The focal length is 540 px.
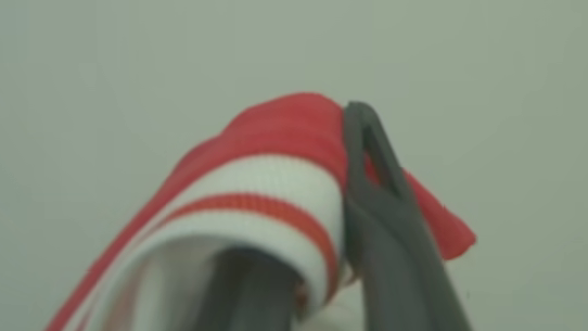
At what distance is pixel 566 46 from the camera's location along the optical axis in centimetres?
50.3

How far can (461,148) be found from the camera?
52.8cm

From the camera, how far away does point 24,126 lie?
1.641ft

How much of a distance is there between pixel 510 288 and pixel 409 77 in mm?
248

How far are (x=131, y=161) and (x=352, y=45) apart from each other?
23.5 centimetres

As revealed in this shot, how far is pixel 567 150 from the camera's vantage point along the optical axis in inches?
20.96

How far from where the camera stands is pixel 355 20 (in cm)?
49.1

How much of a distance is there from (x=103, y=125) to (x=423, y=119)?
11.95 inches

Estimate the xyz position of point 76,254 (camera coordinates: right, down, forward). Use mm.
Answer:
(-210, 85, 537)

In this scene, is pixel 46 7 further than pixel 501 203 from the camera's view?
No

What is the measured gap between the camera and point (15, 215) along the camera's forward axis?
52.2 centimetres

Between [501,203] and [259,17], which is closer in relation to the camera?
[259,17]

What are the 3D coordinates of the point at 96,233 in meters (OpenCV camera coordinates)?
(-0.190, 0.065, 0.532)

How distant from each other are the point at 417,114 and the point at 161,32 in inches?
9.96

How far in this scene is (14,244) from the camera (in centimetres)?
53.0

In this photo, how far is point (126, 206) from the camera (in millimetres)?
527

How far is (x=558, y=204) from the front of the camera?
0.55 meters

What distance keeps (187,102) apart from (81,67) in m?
0.10

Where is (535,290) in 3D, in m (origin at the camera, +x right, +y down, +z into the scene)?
(0.253, 0.129, 0.573)

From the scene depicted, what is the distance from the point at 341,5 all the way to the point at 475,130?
180mm
